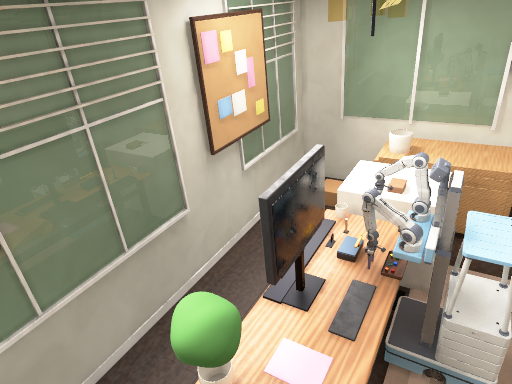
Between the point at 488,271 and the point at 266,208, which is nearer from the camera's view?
the point at 266,208

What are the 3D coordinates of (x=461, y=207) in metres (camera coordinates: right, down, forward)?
(2.158, 0.163, 3.716)

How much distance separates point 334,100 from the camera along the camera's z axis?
16.182 ft

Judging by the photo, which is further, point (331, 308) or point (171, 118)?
point (171, 118)

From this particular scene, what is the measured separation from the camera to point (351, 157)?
5184mm

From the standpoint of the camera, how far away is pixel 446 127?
4.36 metres

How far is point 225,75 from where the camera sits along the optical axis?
11.112 feet

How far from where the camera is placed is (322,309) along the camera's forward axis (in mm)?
2217

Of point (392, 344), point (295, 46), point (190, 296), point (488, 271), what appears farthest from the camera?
point (295, 46)

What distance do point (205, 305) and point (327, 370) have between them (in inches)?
30.23

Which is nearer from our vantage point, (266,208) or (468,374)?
(266,208)

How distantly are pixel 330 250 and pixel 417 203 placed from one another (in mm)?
718

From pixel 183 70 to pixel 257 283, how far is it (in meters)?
2.13

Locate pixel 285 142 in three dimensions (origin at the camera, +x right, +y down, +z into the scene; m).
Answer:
(0.411, -0.689, 4.928)

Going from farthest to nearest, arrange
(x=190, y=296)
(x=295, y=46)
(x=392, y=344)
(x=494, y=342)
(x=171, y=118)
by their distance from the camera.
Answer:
(x=295, y=46) > (x=171, y=118) > (x=392, y=344) > (x=494, y=342) > (x=190, y=296)

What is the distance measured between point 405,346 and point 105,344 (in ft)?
7.46

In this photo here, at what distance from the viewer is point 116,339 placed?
9.441ft

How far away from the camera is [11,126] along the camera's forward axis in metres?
1.89

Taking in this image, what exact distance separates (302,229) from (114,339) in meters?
1.88

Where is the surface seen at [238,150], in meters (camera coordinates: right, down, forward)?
(-0.195, -0.462, 3.943)

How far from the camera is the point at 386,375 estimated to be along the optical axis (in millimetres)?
2576

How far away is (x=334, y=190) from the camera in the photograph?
4678 millimetres

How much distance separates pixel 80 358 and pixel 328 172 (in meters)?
4.07
